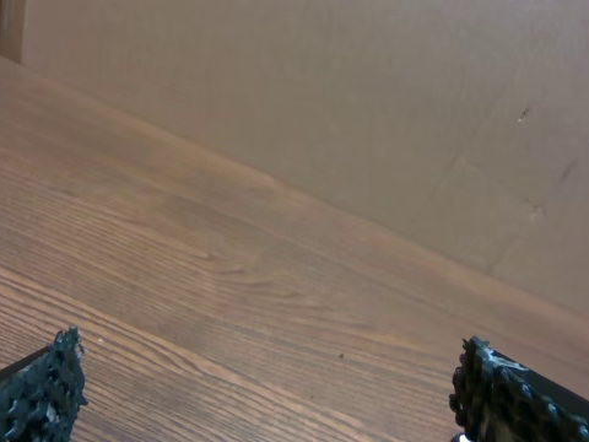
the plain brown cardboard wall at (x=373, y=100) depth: 558 mm
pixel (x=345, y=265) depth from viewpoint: 491 mm
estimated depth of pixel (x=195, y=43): 555 mm
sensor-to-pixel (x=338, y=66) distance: 546 mm
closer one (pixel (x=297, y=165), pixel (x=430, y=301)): pixel (x=430, y=301)
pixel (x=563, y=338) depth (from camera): 562 mm
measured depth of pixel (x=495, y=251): 632 mm
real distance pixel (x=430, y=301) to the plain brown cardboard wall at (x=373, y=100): 279 mm
